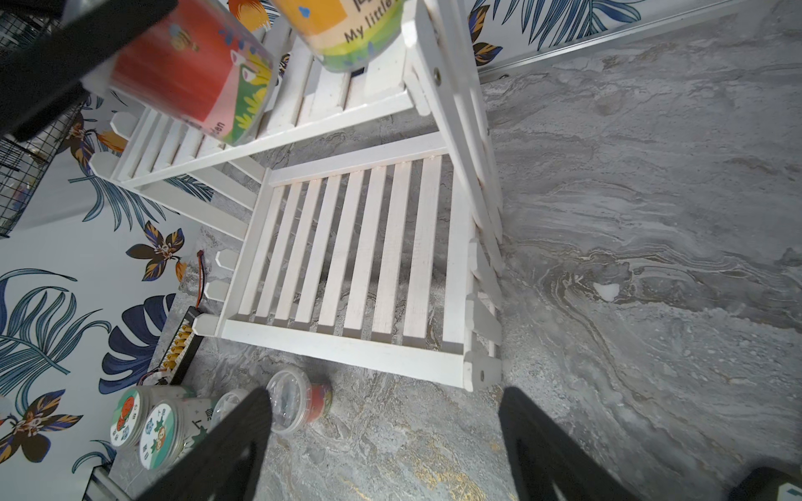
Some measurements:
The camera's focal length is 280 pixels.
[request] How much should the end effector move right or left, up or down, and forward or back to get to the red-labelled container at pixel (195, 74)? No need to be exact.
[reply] left by 9 cm / up by 10 cm / forward by 9 cm
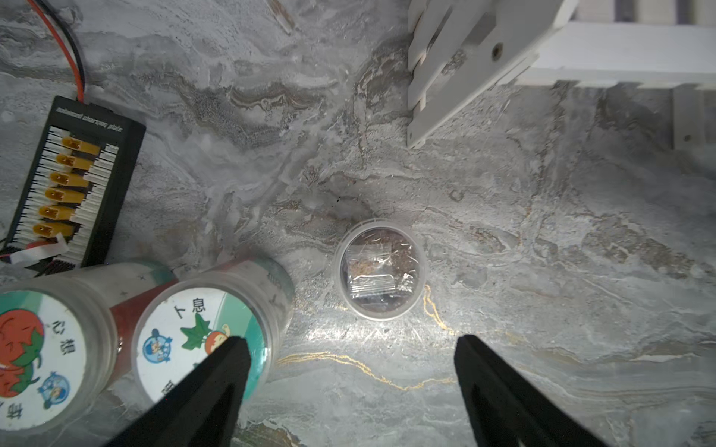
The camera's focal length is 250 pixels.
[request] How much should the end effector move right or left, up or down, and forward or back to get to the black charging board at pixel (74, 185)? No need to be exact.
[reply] left by 23 cm / up by 1 cm / forward by 13 cm
